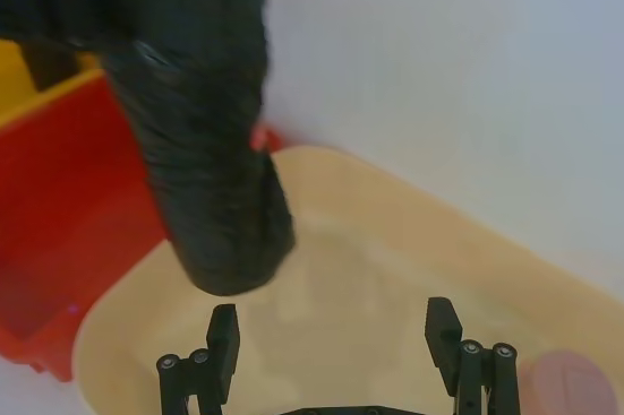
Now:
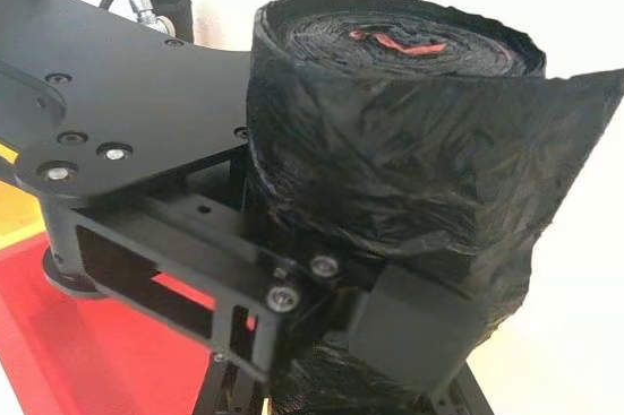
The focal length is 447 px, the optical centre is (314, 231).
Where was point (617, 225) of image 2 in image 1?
[434, 42]
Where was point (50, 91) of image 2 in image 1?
out of view
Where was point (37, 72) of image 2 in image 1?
out of view
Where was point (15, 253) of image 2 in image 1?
out of view
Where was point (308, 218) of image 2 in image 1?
out of view
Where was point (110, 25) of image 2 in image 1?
out of view
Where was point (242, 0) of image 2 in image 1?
out of view
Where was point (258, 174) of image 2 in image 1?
out of view
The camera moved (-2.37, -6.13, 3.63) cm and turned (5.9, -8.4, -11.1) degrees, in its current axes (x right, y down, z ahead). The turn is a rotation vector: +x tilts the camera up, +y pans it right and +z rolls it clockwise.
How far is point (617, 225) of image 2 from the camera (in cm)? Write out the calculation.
Match in image 1: (434, 42)
Lens distortion: small
Without the rotation = (434, 42) rotated by (-5.9, 8.4, 11.1) degrees = (533, 118)
Parallax in y = 118 - 225 = -107 px
Pixels from centre = 118 - 231 = -113 px
Depth = (focal length · move down - pixels from centre · move ahead) / parallax = (447 · (-6.13) - (-113) · 3.63) / (-107) = (-2740.11 - (-410.19)) / (-107) = -2329.92 / (-107) = 21.8 cm
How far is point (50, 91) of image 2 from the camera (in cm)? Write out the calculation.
Match in image 1: out of view, so can't triangulate
Estimated depth ≈ 9.1 cm
